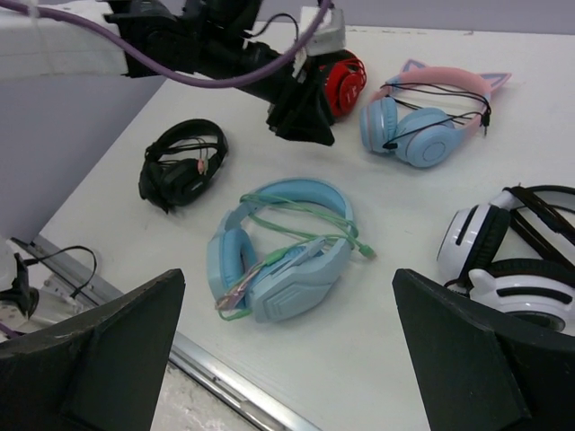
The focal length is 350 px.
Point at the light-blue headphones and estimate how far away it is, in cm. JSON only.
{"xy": [276, 287], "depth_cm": 40.8}
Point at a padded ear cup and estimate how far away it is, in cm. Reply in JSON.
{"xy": [424, 148], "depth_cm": 47.7}
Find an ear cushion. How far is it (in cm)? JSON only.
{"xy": [491, 233], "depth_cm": 35.4}
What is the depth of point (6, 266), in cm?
45.0
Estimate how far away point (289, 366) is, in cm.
44.8
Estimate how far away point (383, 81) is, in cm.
64.0
